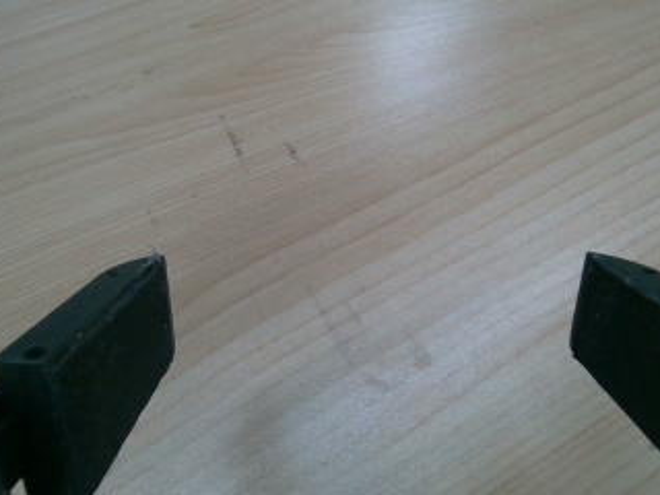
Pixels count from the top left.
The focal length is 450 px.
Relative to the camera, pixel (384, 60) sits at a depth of 22 cm.
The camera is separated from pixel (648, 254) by 15 cm.
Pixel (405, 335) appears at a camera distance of 14 cm.
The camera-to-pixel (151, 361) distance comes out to 9 cm.
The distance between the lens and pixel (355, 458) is 13 cm.
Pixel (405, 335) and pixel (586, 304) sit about 6 cm from each other.
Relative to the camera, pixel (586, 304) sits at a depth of 9 cm.
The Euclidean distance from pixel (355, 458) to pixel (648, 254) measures 12 cm.
